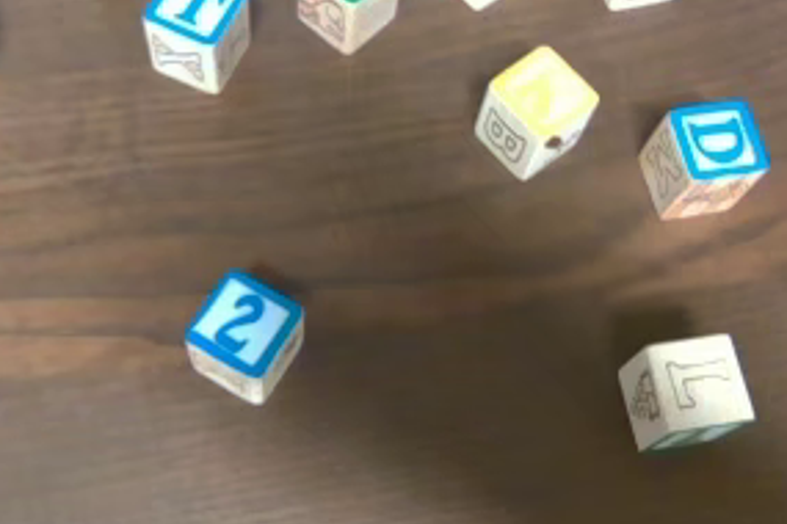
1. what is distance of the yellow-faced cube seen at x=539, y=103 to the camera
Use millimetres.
Depth: 324 millimetres.
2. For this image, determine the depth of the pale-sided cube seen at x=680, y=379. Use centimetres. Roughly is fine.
The depth is 29 centimetres.
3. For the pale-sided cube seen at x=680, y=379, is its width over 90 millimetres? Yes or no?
no
